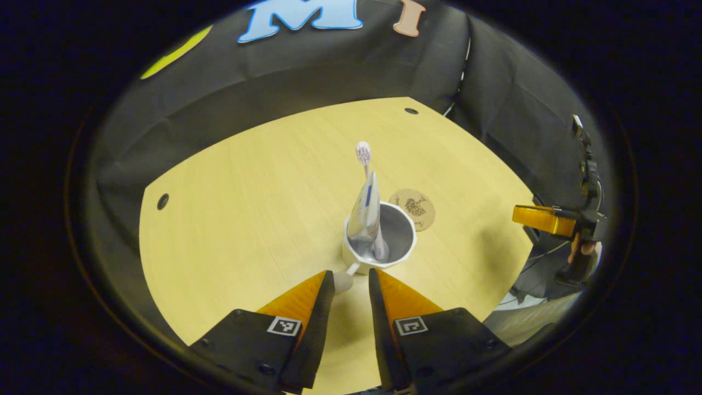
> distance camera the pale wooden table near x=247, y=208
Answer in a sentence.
Looking through the camera, the pale wooden table near x=247, y=208 is about 9.6 in away.
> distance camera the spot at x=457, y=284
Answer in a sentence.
Looking through the camera, the spot at x=457, y=284 is about 7.4 in away.
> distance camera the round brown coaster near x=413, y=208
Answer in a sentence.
Looking through the camera, the round brown coaster near x=413, y=208 is about 10.3 in away.
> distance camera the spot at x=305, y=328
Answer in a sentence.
Looking through the camera, the spot at x=305, y=328 is about 2.4 in away.
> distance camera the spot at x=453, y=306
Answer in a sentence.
Looking through the camera, the spot at x=453, y=306 is about 6.6 in away.
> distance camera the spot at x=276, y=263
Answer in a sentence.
Looking through the camera, the spot at x=276, y=263 is about 7.7 in away.
